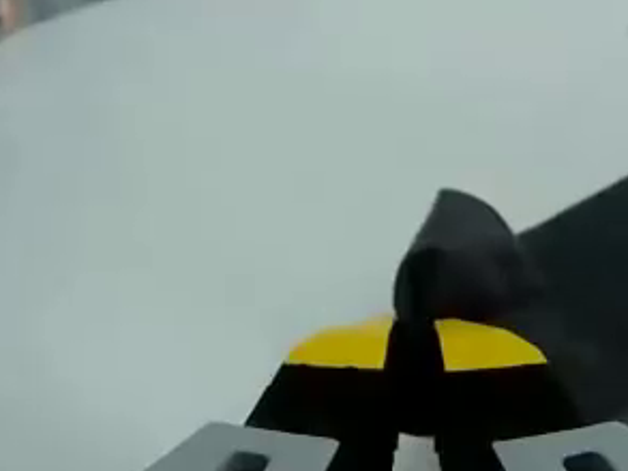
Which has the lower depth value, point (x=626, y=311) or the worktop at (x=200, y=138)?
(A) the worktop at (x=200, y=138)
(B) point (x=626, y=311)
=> B
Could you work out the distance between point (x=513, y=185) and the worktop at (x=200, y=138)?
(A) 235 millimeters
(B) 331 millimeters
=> A
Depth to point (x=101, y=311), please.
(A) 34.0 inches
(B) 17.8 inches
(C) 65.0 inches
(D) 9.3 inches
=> D
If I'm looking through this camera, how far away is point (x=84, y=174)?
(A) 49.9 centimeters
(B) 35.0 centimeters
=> B
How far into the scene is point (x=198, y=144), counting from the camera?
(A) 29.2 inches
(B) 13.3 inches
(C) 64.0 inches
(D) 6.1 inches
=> B
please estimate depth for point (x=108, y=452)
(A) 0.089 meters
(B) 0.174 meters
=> B
